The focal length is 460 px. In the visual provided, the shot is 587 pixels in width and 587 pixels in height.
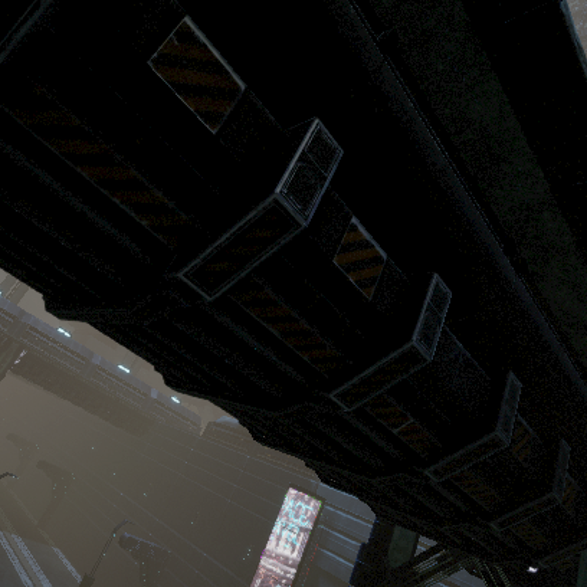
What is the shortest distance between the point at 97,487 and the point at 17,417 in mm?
29887

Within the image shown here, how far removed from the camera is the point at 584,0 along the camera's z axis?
55.2 m

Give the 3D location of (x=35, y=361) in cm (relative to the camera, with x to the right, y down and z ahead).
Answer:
(-1889, 498, 3251)

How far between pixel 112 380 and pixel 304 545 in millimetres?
20204

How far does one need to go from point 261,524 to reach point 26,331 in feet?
68.7

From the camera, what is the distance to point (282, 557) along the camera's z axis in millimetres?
24330

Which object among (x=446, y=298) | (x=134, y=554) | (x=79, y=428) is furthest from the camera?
(x=79, y=428)

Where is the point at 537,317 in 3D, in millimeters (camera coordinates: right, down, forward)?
(1978, 192, 3911)

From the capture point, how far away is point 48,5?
5.00 feet

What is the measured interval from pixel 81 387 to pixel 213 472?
496 inches

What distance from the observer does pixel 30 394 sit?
62.8m

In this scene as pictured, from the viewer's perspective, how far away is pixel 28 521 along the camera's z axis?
131 feet

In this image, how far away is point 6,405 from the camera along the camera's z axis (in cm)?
6696

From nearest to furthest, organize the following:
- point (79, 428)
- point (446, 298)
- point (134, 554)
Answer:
1. point (446, 298)
2. point (134, 554)
3. point (79, 428)

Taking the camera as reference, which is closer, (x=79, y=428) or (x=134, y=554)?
(x=134, y=554)

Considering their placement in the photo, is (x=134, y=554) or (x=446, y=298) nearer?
(x=446, y=298)

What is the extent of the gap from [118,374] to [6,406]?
42.8 m

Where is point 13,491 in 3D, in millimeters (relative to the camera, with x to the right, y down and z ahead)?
(-30283, 21299, 48296)

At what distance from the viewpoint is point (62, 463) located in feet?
147

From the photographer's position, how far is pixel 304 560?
2286cm

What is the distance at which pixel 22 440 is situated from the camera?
4922 centimetres

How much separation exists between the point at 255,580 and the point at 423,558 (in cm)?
2098
